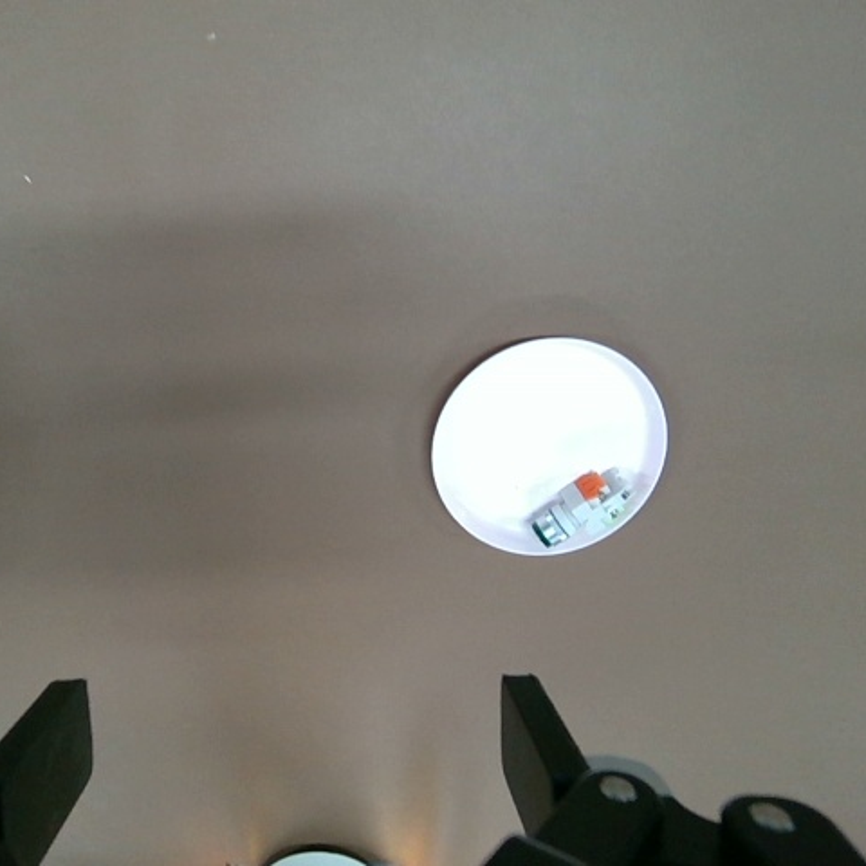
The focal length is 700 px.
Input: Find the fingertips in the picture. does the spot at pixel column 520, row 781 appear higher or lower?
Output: lower
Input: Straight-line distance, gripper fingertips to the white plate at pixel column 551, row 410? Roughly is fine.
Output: 0.44 meters
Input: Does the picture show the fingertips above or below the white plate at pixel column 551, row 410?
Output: below
